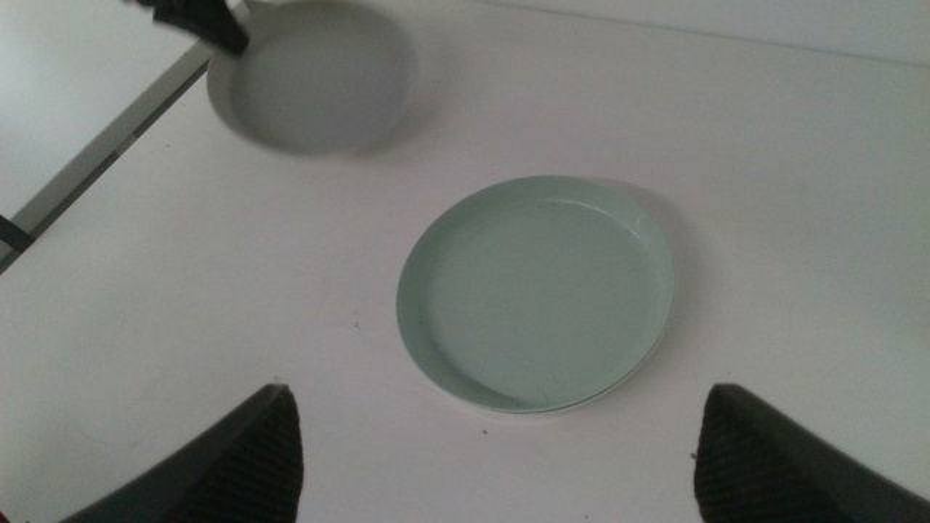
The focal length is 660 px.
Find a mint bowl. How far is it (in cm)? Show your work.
Pixel: (538, 291)
Endpoints: (397, 294), (673, 294)
Apparent size = 673 - 397 = 276 px
Actual size ≈ 18.3 cm
Depth = focal length · actual size / apparent size = 660 · 18.3 / 276 = 43.8 cm
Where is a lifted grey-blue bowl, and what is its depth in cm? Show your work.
Pixel: (314, 73)
Endpoints: (207, 78), (416, 78)
Apparent size = 416 - 207 = 209 px
Actual size ≈ 18.3 cm
Depth = focal length · actual size / apparent size = 660 · 18.3 / 209 = 57.8 cm
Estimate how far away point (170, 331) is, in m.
0.532
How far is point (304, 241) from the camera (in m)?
0.549
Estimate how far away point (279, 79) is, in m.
0.600
